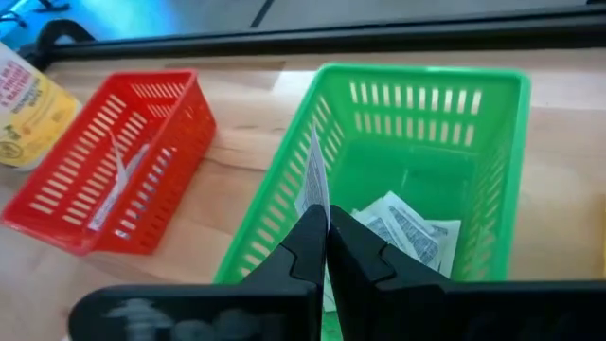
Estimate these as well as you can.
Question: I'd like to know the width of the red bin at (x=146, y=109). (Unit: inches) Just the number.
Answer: 6

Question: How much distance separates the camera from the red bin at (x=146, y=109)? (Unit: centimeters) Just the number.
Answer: 31

